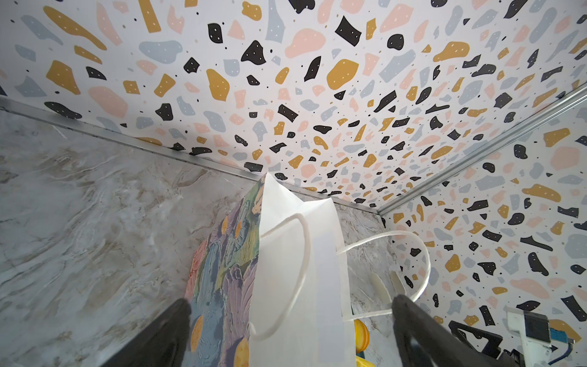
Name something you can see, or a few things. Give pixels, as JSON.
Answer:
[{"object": "thin white cord handle", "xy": [308, 254]}]

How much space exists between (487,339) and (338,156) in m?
0.503

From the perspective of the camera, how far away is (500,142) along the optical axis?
0.692m

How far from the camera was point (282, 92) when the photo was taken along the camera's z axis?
443mm

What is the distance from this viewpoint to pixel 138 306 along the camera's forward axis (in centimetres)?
31.9

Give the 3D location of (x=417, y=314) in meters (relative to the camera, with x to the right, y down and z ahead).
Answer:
(0.049, 0.044, 0.079)

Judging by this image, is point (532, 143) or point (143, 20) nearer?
point (143, 20)

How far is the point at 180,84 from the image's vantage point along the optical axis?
39.3cm

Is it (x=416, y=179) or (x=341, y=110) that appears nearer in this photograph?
(x=341, y=110)

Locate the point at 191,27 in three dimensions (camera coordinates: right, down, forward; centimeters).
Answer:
(-15.7, -24.7, 32.5)

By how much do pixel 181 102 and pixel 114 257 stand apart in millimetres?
292

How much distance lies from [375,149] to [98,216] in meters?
0.682

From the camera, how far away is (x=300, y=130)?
21.02 inches

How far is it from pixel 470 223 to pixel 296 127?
2.361 feet

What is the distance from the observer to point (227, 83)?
0.406 m

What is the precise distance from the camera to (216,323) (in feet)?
0.608

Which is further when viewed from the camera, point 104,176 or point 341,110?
point 341,110

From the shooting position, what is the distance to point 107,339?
28.4 centimetres
